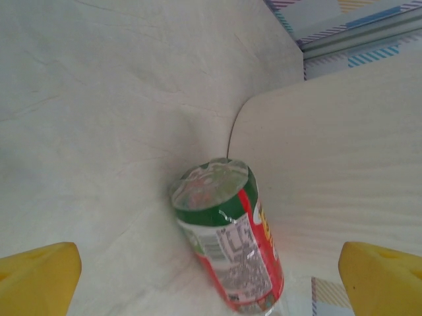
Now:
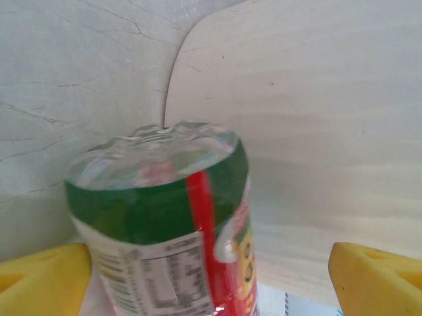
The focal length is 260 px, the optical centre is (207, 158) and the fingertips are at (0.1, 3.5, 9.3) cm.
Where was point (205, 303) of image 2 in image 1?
[253, 244]
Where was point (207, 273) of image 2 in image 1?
[252, 230]
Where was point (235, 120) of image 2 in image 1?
[268, 160]
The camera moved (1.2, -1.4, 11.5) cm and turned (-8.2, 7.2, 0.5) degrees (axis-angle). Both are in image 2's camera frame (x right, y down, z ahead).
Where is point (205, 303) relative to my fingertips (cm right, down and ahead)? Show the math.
Match in image 1: (253, 244)
Lens distortion: small
Without the rotation = (253, 244) rotated by (8.2, -7.2, -0.5) degrees = (219, 203)
Disparity in y = 203 - 303 = -100 px
Pixels from centre = 203 - 158 = 45 px
Depth = (focal length * move down - pixels from centre * move ahead) / disparity = (260 * (-1.4) - 45 * 11.5) / (-100) = (-364 - 517.5) / (-100) = -881.5 / (-100) = 8.8 cm
Right of the camera = (x - centre x) * depth / focal length = (205 - 207) * 8.8 / 260 = -0.1 cm
Down from the camera = (y - centre y) * depth / focal length = (303 - 158) * 8.8 / 260 = 4.9 cm
From the fingertips = (right, down, depth) - fingertips = (-0.1, 4.9, 8.8) - (0.1, 3.5, 9.3) = (-0.2, 1.4, -0.5) cm
Between the fingers? maybe
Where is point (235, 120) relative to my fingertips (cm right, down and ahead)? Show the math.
Match in image 1: (268, 160)
Lens distortion: small
Without the rotation = (268, 160) rotated by (8.2, -7.2, -0.5) degrees = (235, 122)
Disparity in y = 122 - 120 = 2 px, too small to triangulate
Estimated depth ~ 12.4 cm
Right of the camera = (x - centre x) * depth / focal length = (235 - 207) * 12.4 / 260 = 1.3 cm
Down from the camera = (y - centre y) * depth / focal length = (120 - 158) * 12.4 / 260 = -1.8 cm
From the fingertips = (right, down, depth) - fingertips = (1.3, -1.8, 12.4) - (0.1, 3.5, 9.3) = (1.2, -5.3, 3.1) cm
Between the fingers? no
